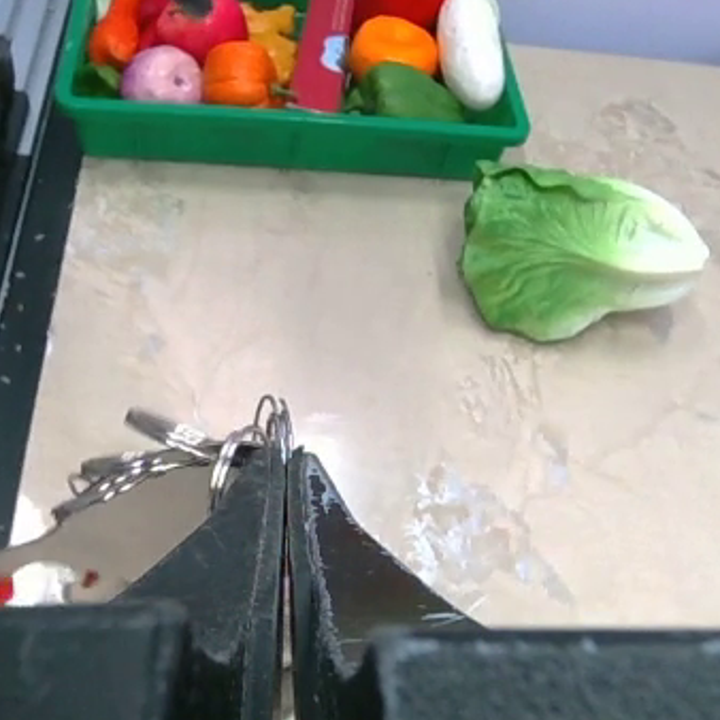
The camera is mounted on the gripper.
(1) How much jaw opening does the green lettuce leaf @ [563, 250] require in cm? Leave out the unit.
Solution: 11.3
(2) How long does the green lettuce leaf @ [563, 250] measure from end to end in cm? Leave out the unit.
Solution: 16.6
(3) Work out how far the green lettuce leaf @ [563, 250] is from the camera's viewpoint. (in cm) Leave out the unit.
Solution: 57.9
